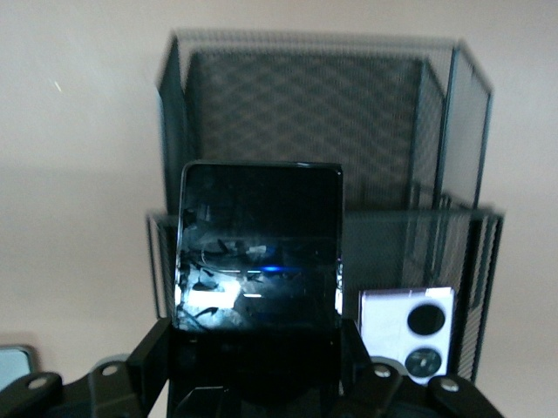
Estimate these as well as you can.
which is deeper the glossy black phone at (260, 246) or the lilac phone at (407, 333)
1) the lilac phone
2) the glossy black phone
1) the lilac phone
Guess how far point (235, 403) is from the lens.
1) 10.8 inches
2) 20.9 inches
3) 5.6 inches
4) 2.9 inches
3) 5.6 inches
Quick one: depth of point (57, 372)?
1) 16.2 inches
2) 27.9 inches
1) 16.2 inches
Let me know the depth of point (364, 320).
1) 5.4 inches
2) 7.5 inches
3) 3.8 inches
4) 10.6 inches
4) 10.6 inches
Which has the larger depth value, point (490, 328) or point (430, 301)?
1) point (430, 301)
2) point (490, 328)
2) point (490, 328)
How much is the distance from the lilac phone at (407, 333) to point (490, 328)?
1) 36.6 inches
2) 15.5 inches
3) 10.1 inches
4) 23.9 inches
3) 10.1 inches
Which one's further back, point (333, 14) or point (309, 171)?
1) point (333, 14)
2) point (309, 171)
1) point (333, 14)
